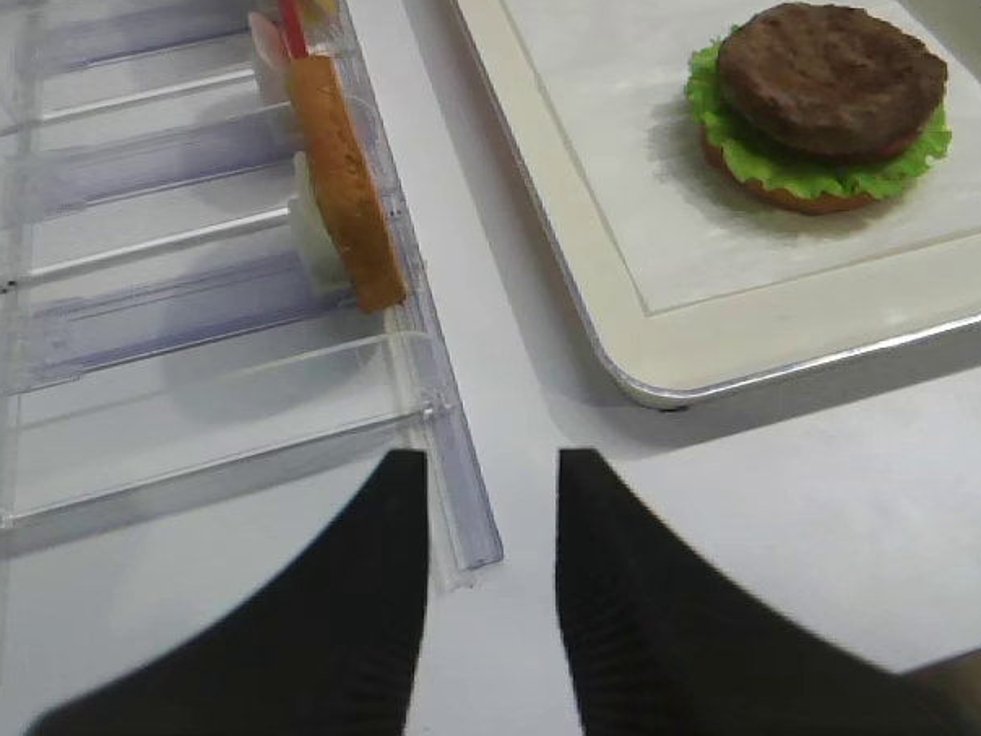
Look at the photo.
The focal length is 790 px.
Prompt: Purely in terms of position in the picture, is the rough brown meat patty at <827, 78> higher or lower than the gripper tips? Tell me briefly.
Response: In the picture, the rough brown meat patty at <827, 78> appears higher than the gripper tips.

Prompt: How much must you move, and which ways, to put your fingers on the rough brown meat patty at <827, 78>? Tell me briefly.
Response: 16.4 cm right, 3.9 cm up and 29.4 cm forward in the hand's frame.

